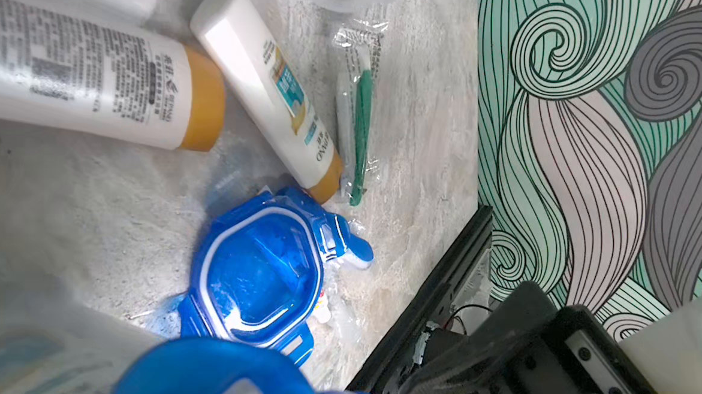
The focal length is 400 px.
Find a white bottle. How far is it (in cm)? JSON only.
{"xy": [231, 31], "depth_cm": 18.5}
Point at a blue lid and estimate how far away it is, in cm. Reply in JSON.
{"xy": [267, 245], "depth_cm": 23.9}
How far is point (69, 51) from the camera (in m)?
0.132
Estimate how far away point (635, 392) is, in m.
0.170
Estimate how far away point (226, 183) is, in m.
0.219
